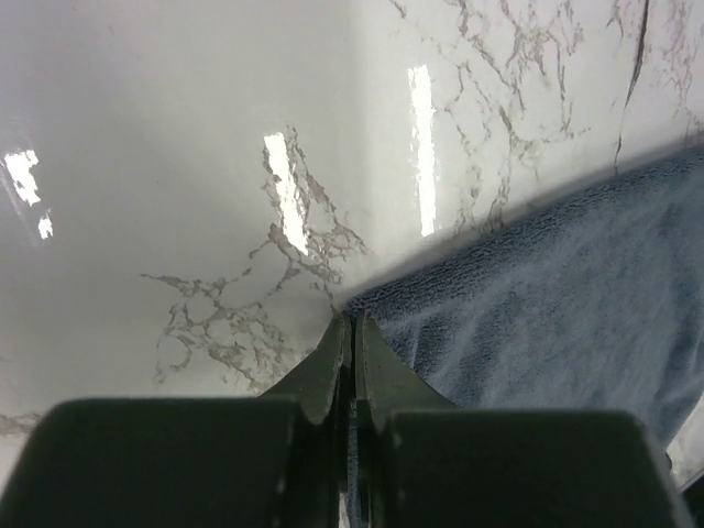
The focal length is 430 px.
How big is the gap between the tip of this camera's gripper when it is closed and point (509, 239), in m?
0.07

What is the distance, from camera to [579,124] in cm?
17.3

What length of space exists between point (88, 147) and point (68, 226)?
0.064ft

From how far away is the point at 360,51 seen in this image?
0.391 feet

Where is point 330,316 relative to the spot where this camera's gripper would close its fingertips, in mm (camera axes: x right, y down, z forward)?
(-8, -1, 3)

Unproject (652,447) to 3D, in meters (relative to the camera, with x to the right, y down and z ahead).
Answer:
(0.022, 0.014, 0.032)

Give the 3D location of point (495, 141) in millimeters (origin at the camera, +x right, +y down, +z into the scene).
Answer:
(50, -45, 156)

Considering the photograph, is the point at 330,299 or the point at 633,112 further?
the point at 633,112

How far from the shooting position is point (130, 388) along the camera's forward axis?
0.13 m

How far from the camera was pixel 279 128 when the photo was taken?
0.385 feet

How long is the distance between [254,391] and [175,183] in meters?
0.08

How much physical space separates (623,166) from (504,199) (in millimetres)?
74

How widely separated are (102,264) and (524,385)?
0.20 m

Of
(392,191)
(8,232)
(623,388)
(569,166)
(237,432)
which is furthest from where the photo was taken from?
(623,388)

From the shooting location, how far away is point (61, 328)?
0.11m

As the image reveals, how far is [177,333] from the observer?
0.13 m

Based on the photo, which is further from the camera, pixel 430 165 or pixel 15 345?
pixel 430 165

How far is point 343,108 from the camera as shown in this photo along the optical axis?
0.12 m

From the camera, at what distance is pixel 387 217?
0.480 feet

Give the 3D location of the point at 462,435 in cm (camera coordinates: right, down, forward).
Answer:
(0.8, 1.3, 3.2)

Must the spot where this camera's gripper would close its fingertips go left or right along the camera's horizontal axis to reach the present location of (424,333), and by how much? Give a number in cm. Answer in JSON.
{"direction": "right", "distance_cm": 2.8}

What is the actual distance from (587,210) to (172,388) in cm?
18.1

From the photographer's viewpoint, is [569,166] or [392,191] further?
[569,166]

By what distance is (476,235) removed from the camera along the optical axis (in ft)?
0.56

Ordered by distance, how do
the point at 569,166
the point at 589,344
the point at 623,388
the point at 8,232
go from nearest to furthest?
1. the point at 8,232
2. the point at 569,166
3. the point at 589,344
4. the point at 623,388

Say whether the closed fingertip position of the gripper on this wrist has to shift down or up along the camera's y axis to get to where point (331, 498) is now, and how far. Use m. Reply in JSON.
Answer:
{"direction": "down", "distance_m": 0.017}

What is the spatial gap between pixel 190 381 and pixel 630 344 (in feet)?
0.84
